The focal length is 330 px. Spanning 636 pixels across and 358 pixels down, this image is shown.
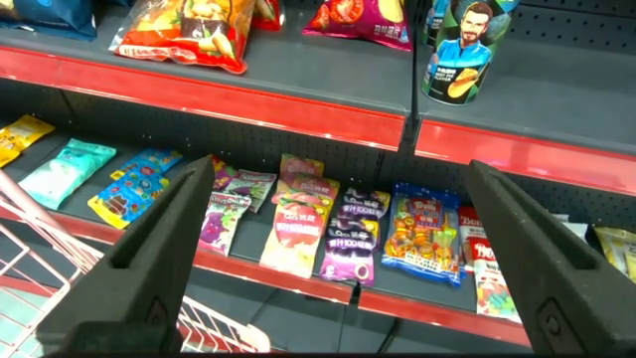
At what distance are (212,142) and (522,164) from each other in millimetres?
716

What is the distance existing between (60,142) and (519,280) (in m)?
1.11

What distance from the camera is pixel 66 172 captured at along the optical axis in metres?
0.78

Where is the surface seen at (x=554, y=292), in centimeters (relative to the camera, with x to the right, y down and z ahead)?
(5.8, 2.6, 7.9)

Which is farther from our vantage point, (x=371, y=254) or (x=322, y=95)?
(x=371, y=254)

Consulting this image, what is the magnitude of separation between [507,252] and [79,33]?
1.957 ft

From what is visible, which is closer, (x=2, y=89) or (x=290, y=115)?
(x=290, y=115)

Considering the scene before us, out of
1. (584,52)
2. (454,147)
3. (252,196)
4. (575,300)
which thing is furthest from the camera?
(252,196)

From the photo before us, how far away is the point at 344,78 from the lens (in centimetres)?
40.3

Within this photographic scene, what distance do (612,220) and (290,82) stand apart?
2.843 feet

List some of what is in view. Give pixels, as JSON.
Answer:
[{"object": "cart", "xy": [41, 248]}]

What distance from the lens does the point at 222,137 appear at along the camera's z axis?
82.9 centimetres

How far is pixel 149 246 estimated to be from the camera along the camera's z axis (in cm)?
8.1

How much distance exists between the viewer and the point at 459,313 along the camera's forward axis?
627mm

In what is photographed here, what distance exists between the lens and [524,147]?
34.2cm

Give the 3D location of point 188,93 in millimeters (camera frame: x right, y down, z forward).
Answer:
(-162, -114, 397)

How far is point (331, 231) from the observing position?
72.3 centimetres

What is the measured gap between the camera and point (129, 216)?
2.402ft
